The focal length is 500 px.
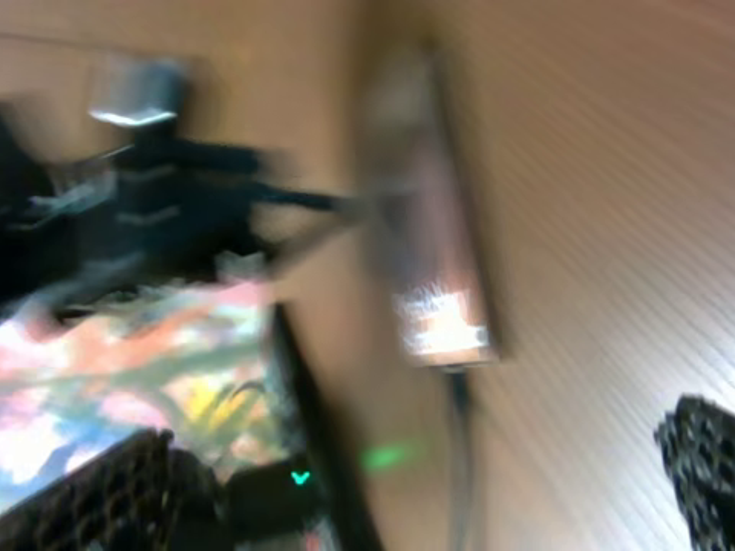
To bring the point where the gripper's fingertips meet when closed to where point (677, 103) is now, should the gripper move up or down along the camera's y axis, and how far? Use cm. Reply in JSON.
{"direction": "up", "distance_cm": 8.4}

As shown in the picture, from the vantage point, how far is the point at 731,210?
0.125 metres

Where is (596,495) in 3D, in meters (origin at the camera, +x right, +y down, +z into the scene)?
(0.083, 0.079, 0.174)

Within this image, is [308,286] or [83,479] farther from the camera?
[308,286]

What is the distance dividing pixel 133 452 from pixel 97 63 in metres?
0.708

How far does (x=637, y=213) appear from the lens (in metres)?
0.149

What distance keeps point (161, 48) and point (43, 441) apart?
3.012 ft

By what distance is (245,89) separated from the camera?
0.598 meters

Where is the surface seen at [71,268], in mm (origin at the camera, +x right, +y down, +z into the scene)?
(-166, -4, 290)

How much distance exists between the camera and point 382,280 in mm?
316

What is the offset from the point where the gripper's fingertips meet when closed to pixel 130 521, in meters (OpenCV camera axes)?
(-0.047, 0.009, -0.005)

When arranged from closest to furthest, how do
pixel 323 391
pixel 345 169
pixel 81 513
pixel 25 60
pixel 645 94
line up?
1. pixel 81 513
2. pixel 645 94
3. pixel 345 169
4. pixel 323 391
5. pixel 25 60

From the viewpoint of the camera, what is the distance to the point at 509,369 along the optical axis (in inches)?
8.34

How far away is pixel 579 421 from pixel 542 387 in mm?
20

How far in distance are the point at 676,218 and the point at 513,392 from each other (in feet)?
0.334

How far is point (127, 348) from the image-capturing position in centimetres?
103.7

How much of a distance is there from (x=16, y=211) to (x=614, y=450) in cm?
31.6

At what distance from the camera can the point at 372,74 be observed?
304 mm

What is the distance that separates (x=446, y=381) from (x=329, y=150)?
0.204m

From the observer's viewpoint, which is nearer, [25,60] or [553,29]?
[553,29]

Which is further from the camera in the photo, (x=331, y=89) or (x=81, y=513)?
(x=331, y=89)

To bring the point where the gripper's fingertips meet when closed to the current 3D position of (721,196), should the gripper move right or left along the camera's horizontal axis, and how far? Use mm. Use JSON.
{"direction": "right", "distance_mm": 89}

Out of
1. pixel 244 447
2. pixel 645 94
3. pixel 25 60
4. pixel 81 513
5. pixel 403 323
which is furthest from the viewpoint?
pixel 244 447

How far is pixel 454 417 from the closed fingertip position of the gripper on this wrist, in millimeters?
169

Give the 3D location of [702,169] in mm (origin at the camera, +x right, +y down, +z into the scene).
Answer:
(92, -29, 130)

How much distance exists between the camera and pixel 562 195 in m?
0.177

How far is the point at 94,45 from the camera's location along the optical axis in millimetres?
640
